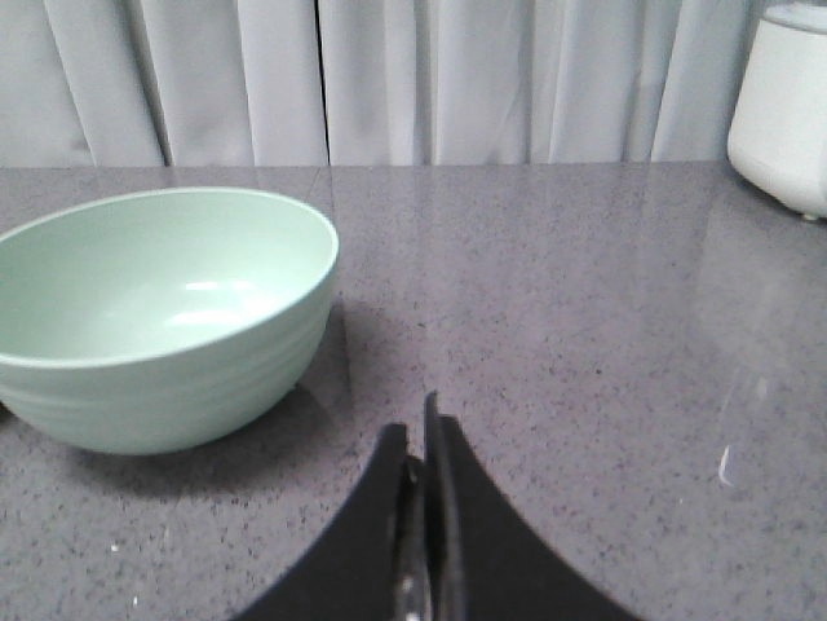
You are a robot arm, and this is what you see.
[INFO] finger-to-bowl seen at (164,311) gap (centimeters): 36
